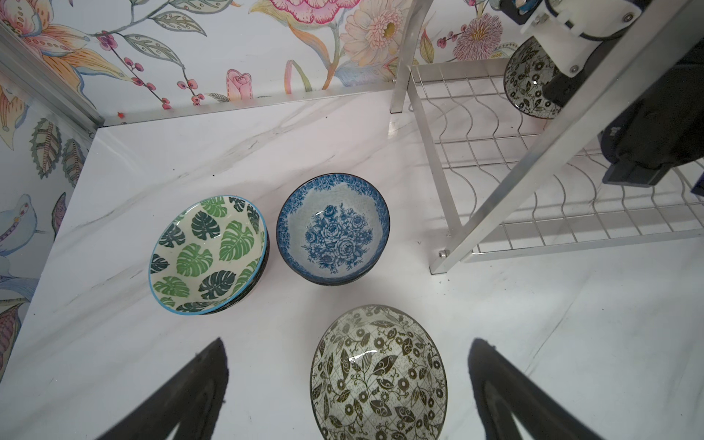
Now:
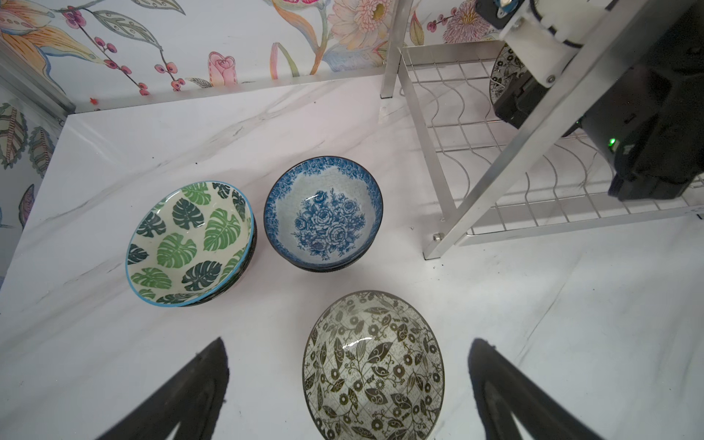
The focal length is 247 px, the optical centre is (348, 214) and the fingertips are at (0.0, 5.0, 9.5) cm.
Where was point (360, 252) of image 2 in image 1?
[368, 267]
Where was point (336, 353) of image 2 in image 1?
[343, 364]
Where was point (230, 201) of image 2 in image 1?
[244, 214]
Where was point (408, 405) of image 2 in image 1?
[411, 418]
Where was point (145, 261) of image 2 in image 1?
[165, 270]
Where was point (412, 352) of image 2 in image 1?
[416, 367]
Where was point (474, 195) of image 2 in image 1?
[483, 210]
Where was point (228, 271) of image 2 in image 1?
[242, 281]
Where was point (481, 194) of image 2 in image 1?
[492, 210]
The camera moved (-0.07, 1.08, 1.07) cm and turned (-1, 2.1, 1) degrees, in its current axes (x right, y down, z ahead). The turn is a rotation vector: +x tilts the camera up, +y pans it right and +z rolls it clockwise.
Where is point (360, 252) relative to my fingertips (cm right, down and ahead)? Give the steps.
Same point in image 1: (368, 267)
Lens distortion: small, but non-square pixels can throw off triangulation
Depth by eye ≈ 23.0 cm
Right of the camera ≈ 1.1 cm
Down from the camera ≈ 3.3 cm
From the fingertips = (right, down, depth) − fingertips = (1.1, 3.3, 23.0) − (0.0, 5.0, 9.5) = (1.1, -1.7, 13.5) cm
Is that point where the fingertips would close? no
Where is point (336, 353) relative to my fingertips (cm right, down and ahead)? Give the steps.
Same point in image 1: (343, 364)
Lens distortion: small
With the camera's turn undone = (343, 364) rotated by (1, -2.1, -1) degrees = (337, 358)
Disparity in y = 358 − 353 = 5 px, too small to triangulate
Depth by eye ≈ 23.0 cm
Right of the camera ≈ -1.1 cm
Down from the camera ≈ 12.1 cm
From the fingertips = (right, down, depth) − fingertips = (-1.1, 12.1, 23.0) − (0.0, 5.0, 9.5) = (-1.1, 7.1, 13.5) cm
Is that point where the fingertips would close? no
